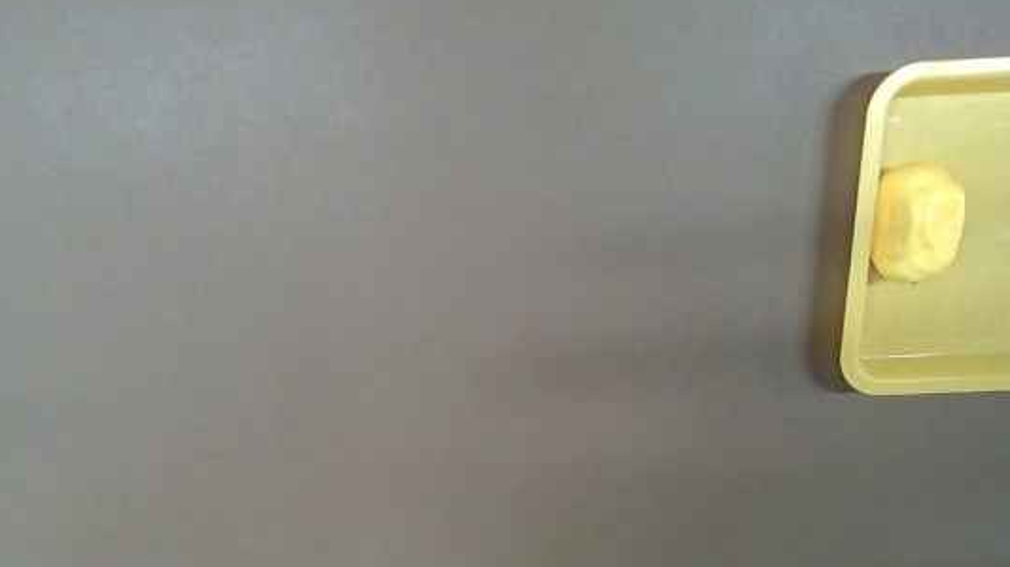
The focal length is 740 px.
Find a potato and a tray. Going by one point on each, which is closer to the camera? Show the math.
Potato: pixel (916, 223), depth ≈ 55.2 cm
Tray: pixel (931, 365), depth ≈ 60.9 cm
Depths: 55.2 < 60.9
Answer: potato
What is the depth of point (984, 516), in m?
0.648
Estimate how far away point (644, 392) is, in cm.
63.3
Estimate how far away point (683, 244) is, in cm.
59.9
